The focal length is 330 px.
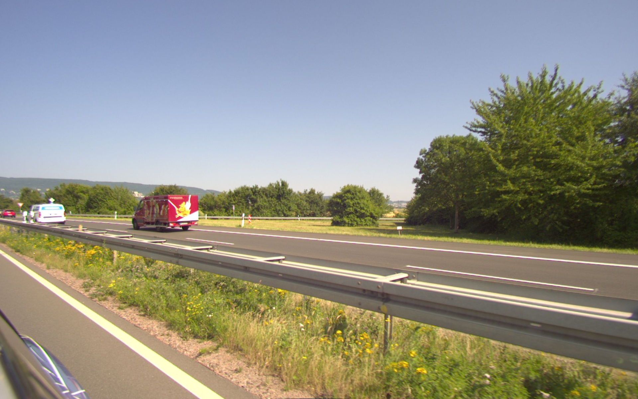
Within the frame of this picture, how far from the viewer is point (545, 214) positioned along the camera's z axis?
2048 cm

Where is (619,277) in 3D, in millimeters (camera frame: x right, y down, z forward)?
(6787, 1718, 7373)

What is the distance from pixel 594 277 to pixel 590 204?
1420 centimetres

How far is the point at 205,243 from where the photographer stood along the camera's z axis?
50.1 feet

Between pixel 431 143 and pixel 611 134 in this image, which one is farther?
pixel 431 143

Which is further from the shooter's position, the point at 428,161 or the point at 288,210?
the point at 288,210

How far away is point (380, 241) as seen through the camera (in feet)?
48.4

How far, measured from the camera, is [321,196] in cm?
7683

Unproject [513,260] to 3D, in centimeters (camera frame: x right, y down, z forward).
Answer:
(591, 178, 985)

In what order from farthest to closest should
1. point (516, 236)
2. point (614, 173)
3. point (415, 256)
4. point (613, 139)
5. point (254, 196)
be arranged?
point (254, 196) > point (516, 236) > point (613, 139) > point (614, 173) > point (415, 256)

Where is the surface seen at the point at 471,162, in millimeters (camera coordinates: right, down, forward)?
(13494, -2999, 28496)

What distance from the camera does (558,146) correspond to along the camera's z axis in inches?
872

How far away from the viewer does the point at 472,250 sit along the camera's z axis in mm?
11815

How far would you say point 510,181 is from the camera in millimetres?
19023

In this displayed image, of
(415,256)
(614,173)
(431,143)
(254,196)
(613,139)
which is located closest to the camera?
(415,256)

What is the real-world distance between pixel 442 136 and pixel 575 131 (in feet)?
37.7

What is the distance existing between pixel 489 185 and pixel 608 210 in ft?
20.6

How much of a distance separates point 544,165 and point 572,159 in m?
4.36

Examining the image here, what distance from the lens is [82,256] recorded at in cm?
837

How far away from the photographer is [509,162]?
22.8m

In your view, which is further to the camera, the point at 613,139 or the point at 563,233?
the point at 563,233

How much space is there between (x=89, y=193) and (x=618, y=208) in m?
93.8

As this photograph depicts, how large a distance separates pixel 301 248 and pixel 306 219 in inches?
2276
